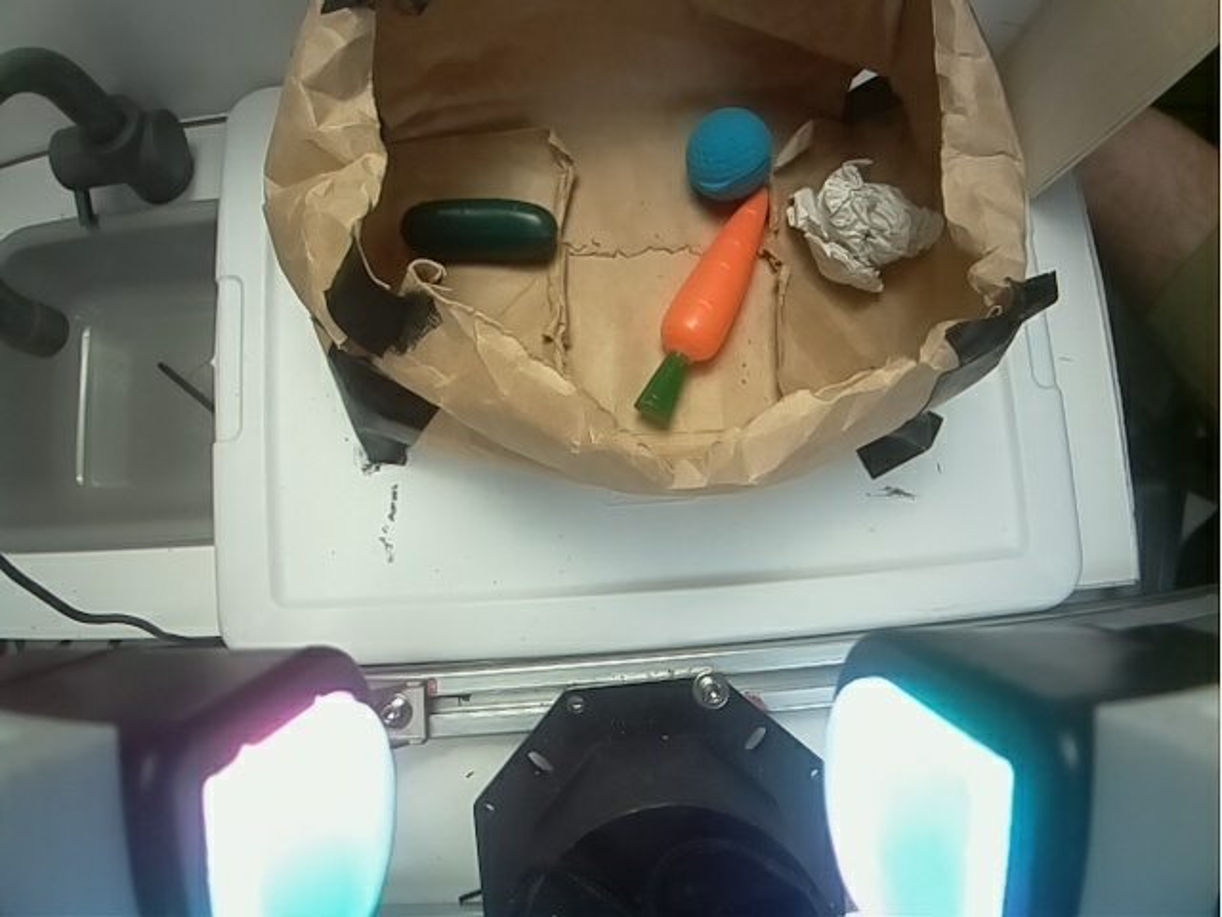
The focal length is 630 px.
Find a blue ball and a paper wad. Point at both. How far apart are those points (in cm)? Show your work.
Blue ball: at (730, 153), depth ≈ 26.2 cm
Paper wad: at (863, 222), depth ≈ 25.4 cm
Gap in the image plane ≈ 6.2 cm
Depth gap = 26.2 − 25.4 = 0.8 cm
Total distance = √(gap in the image plane² + depth gap²) = √(6.2² + 0.8²) = 6.3 cm
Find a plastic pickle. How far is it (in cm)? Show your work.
Pixel: (478, 230)
Opposite edges: (401, 232), (558, 232)
Apparent span = 558 − 401 = 157 px
Physical span ≈ 7.3 cm
Depth = focal length × physical span / apparent span = 630 × 7.3 / 157 = 29.3 cm
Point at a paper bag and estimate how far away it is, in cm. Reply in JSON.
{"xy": [478, 383], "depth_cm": 17.5}
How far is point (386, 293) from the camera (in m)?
0.169
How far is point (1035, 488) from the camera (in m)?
0.278
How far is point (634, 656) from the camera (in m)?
0.280
